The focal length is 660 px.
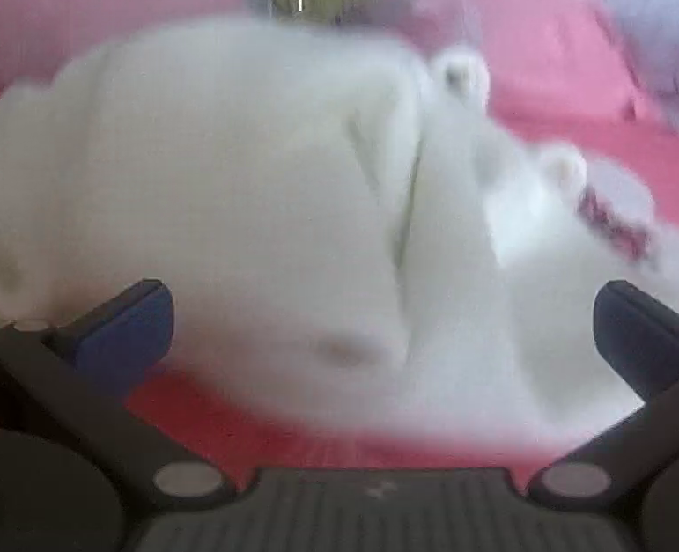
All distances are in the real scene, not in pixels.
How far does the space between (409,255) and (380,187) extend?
0.04m

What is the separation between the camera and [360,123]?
0.952 feet

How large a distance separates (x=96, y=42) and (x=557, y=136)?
1.191ft

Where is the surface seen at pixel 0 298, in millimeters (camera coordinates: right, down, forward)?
(-135, 14, 238)

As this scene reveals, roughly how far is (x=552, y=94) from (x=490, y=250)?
0.916ft

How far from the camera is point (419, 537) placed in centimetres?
5.4

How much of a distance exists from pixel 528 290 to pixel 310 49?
0.15 meters

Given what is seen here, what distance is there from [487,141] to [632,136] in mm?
258

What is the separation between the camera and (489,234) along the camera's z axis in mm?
265

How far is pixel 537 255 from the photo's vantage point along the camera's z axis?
0.941ft

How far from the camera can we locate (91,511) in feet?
0.18

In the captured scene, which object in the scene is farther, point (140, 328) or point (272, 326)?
point (272, 326)

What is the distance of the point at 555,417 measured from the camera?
22.2 centimetres

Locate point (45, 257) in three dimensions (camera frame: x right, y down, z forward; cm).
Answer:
(-11.4, -0.3, 23.8)

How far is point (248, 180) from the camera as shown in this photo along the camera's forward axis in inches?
10.11

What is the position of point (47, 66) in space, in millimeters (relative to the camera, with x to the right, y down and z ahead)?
(-220, -146, 436)

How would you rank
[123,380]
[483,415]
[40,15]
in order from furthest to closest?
[40,15], [483,415], [123,380]

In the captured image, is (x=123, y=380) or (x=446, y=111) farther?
(x=446, y=111)

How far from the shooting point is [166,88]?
0.883 feet

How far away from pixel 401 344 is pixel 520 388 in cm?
4.7

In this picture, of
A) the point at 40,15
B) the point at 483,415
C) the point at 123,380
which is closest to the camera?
the point at 123,380

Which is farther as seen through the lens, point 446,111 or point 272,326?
point 446,111

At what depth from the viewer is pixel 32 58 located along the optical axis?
16.99 inches
